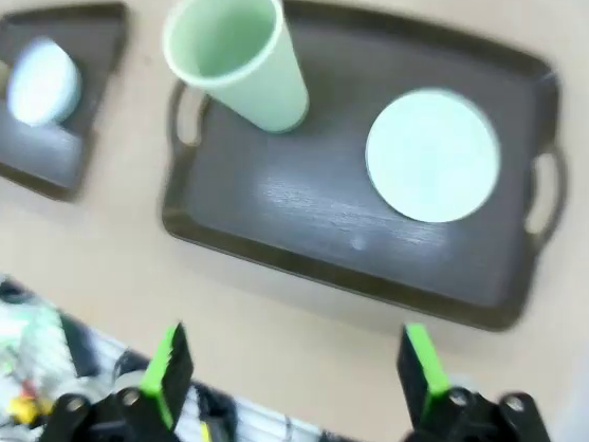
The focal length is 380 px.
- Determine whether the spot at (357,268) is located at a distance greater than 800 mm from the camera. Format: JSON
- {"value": false}
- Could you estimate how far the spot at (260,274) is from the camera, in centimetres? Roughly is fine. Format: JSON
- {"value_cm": 40}
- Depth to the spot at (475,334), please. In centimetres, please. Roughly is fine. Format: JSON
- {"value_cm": 35}
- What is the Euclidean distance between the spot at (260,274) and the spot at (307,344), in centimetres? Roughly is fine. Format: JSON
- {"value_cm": 9}
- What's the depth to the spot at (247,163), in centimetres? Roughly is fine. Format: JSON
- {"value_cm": 41}
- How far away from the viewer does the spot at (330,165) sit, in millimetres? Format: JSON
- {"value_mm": 387}
